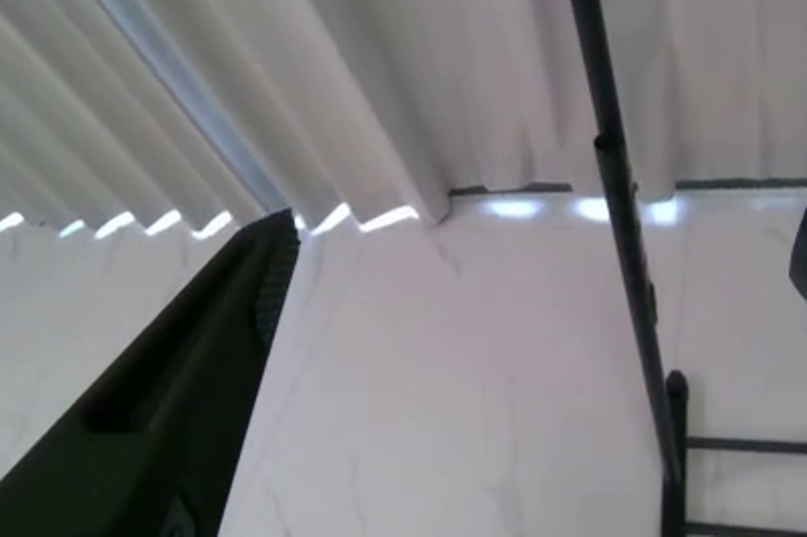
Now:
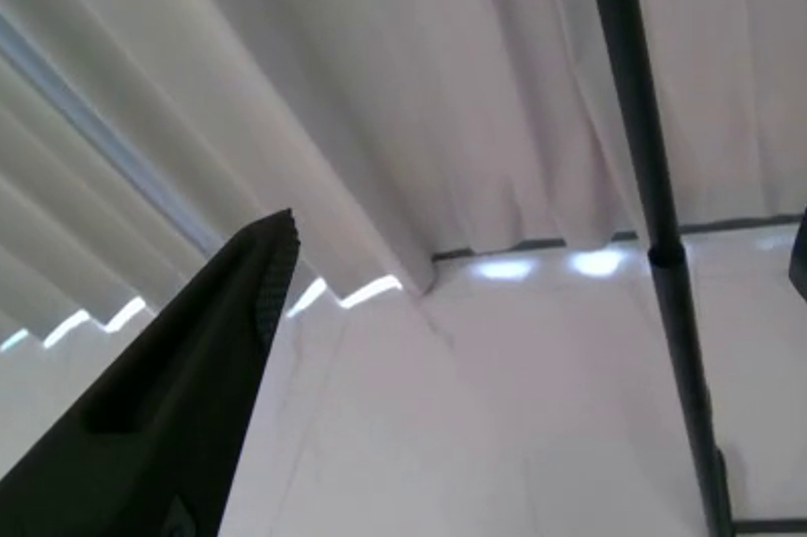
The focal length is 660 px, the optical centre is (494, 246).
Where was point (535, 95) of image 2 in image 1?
[554, 45]
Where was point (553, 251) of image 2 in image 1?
[560, 195]
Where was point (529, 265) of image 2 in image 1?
[537, 206]
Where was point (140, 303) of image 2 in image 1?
[176, 216]
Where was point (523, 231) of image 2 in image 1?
[534, 174]
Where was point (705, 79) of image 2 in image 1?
[712, 43]
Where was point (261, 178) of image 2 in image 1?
[299, 100]
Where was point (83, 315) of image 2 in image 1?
[129, 217]
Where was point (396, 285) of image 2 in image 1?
[413, 215]
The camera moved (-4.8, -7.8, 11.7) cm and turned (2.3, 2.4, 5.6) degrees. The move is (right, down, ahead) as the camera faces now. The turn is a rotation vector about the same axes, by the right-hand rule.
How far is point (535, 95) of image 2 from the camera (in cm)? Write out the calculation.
In image 1: (554, 45)
Lens distortion: small
With the camera's turn undone = (554, 45) rotated by (-2.3, -2.4, -5.6) degrees = (507, 71)
Disparity in x = 507 − 535 = -28 px
Pixels from centre = 507 − 494 = 13 px
Depth = (focal length × move right − pixels from centre × move ahead) ÷ disparity = (660 × (-4.8) − 13 × 11.7) ÷ (-28) = (-3168 − 152.1) ÷ (-28) = -3320.1 ÷ (-28) = 118.6 cm
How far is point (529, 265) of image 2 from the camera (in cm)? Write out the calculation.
In image 1: (537, 206)
Lens distortion: small
With the camera's turn undone = (537, 206) rotated by (-2.3, -2.4, -5.6) degrees = (506, 230)
Disparity in y = 230 − 265 = -35 px
Pixels from centre = 230 − 246 = -16 px
Depth = (focal length × move down − pixels from centre × move ahead) ÷ disparity = (660 × (-7.8) − (-16) × 11.7) ÷ (-35) = (-5148 − (-187.2)) ÷ (-35) = -4960.8 ÷ (-35) = 141.7 cm
